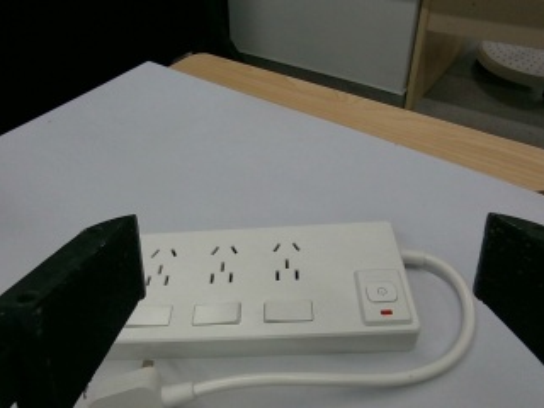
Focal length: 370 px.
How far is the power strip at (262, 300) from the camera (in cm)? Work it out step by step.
Real size ≈ 8.5 cm
Endpoints: (260, 230), (264, 354)
Apparent size = √((264 − 260)² + (354 − 230)²) = 124 px
Distance from the camera = focal length × real size ÷ apparent size = 370 × 8.5 ÷ 124 = 25.4 cm
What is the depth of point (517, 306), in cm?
8.3
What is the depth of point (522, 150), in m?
0.38
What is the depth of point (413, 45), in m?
1.31
